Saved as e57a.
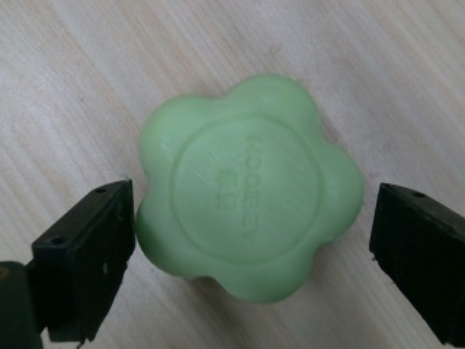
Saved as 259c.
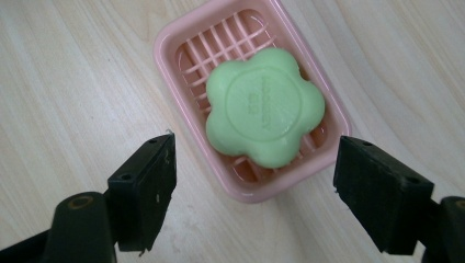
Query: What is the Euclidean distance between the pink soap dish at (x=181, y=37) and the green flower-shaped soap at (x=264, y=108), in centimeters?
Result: Estimated: 7.2 centimeters.
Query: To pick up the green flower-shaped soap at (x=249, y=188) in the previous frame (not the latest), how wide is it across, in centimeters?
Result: Around 5.7 centimeters, I'd say.
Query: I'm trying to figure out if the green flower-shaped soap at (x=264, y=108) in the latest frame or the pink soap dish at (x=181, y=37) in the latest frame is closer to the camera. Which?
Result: I'd say the green flower-shaped soap.
